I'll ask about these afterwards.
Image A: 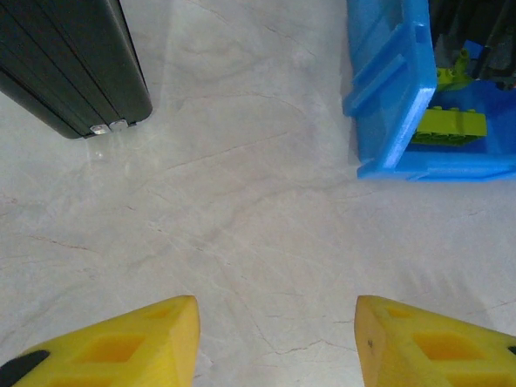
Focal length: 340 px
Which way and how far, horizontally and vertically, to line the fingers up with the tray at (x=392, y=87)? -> Move the gripper 7.5 centimetres to the right and 3.3 centimetres up.
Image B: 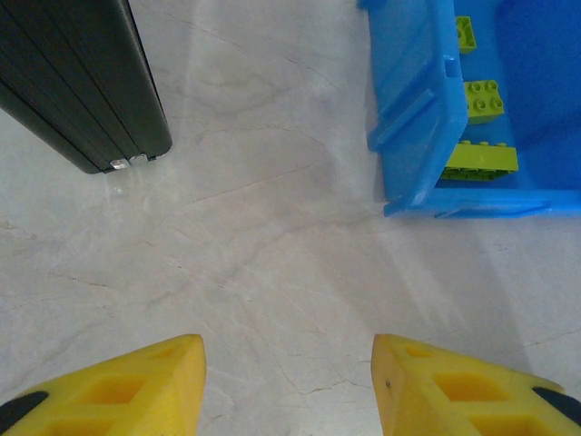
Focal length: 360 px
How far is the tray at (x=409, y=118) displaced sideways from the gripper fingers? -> I'd say 8.0 centimetres to the right.
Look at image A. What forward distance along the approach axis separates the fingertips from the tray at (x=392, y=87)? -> The tray at (x=392, y=87): 15.4 centimetres.
